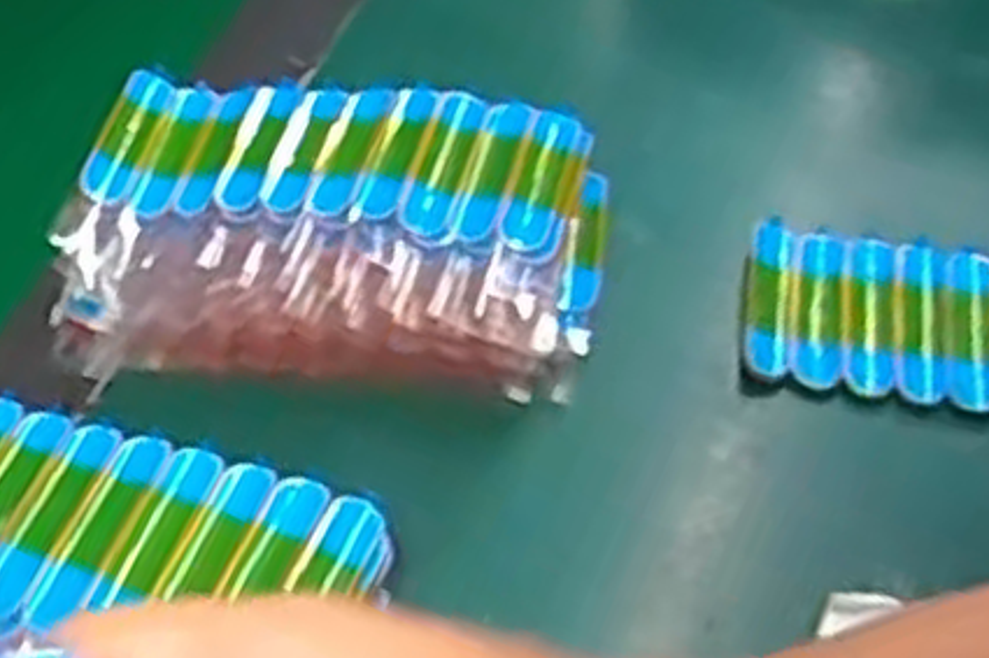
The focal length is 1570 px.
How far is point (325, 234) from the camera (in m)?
0.471
